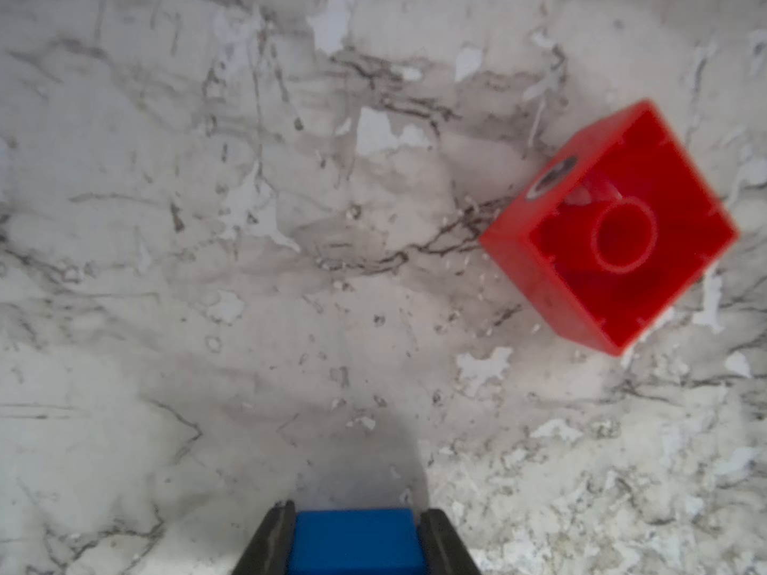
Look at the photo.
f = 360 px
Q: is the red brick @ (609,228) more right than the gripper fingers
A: yes
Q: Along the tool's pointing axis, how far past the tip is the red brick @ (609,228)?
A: 0.011 m
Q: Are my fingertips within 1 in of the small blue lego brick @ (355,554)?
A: yes
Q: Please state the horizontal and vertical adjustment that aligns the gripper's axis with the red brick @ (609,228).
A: 0.053 m to the right, 0.071 m up
